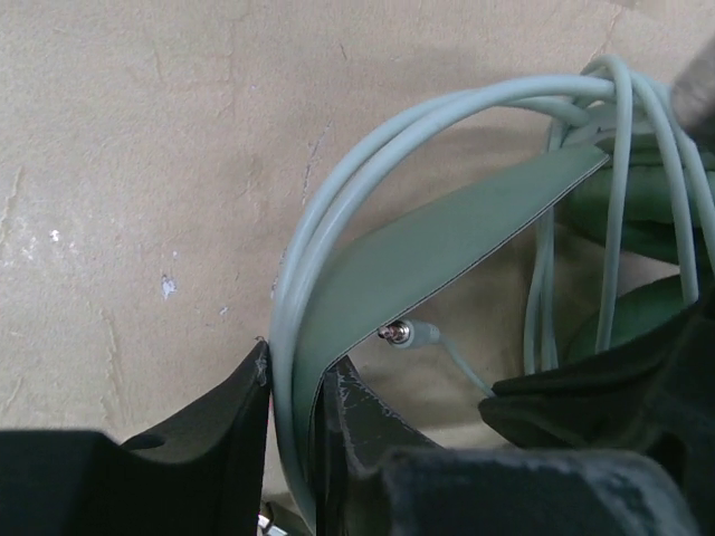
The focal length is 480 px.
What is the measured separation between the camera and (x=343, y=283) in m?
0.139

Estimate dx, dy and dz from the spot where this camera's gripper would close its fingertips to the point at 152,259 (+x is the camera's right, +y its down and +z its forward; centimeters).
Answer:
(-6.1, -3.0, 2.9)

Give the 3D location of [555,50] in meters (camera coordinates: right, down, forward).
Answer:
(0.093, -0.102, 0.230)

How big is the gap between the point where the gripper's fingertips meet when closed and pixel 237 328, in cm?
5.0

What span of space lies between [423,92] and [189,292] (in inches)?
5.09

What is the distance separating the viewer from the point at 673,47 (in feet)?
0.830

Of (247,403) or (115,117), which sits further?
(115,117)

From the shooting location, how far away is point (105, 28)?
169 mm

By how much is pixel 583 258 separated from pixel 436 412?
0.341ft

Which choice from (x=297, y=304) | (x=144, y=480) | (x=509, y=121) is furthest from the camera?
(x=509, y=121)

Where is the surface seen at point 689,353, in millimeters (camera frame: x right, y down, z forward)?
(57, 15, 84)

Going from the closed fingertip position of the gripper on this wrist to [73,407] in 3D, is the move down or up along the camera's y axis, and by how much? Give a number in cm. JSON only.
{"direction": "down", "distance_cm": 2.5}

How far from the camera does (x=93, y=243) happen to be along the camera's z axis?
169mm

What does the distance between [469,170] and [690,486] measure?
0.158m

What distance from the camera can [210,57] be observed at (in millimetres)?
181

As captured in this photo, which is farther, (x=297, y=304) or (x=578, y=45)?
(x=578, y=45)

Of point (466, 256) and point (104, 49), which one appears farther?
point (104, 49)

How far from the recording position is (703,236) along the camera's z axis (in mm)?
162

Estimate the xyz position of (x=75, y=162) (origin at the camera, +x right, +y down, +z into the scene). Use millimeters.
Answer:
(-102, -38, 166)

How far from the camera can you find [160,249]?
0.177 meters

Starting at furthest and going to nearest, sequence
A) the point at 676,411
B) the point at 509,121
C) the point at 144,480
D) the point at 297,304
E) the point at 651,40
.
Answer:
the point at 651,40, the point at 509,121, the point at 297,304, the point at 676,411, the point at 144,480

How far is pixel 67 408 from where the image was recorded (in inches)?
6.60

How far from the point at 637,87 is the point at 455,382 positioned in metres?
0.133

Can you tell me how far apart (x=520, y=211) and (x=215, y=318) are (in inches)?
4.58

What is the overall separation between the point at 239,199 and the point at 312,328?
0.079 m

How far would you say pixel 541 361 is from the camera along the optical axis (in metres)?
0.229

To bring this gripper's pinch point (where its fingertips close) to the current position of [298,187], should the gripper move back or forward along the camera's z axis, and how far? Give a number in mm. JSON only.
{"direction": "forward", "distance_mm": 46}
